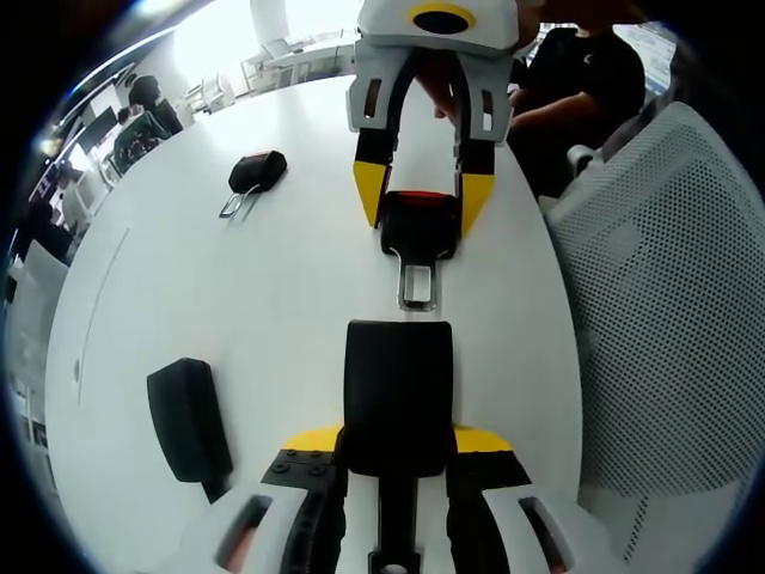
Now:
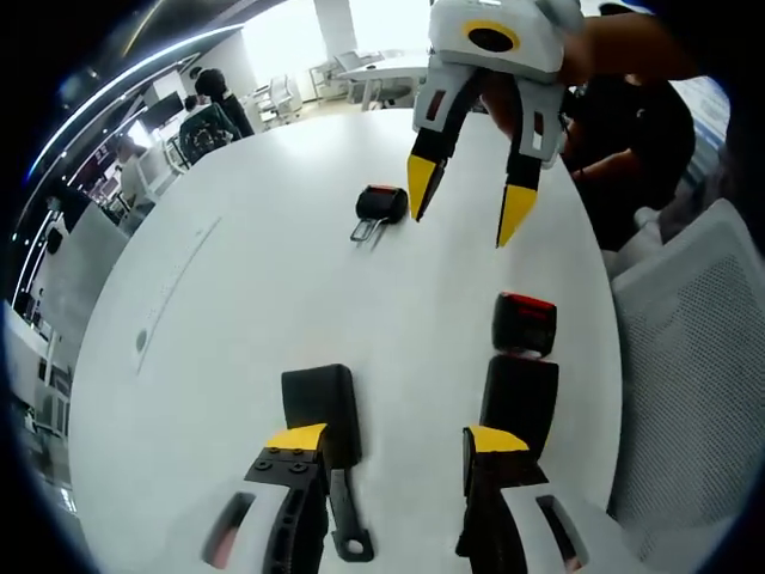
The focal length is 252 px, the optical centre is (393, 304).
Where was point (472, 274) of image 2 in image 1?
[350, 226]
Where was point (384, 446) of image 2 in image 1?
[257, 456]
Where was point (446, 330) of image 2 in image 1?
[313, 301]
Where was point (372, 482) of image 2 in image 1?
hidden
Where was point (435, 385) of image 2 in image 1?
[302, 375]
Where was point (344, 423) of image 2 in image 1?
[203, 431]
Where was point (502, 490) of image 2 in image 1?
on the gripper
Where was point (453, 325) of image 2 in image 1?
[322, 293]
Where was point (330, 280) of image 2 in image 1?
[200, 266]
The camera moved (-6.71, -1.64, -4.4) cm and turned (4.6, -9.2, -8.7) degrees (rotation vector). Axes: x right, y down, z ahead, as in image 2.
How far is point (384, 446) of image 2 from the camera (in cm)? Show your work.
In image 1: (257, 456)
Lens distortion: too large to triangulate
Depth ≈ 16.1 cm
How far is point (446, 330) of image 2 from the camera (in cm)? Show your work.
In image 1: (313, 301)
Lens distortion: small
Corrected for the turn = (313, 301) rotated by (-4.6, 9.2, 8.7) degrees = (355, 312)
Parallax in x = 355 - 446 = -91 px
Pixels from centre = 355 - 393 = -38 px
Depth = (focal length · move right - pixels from centre · move ahead) / parallax = (252 · (-6.71) - (-38) · (-4.4)) / (-91) = (-1690.92 - 167.2) / (-91) = -1858.12 / (-91) = 20.4 cm
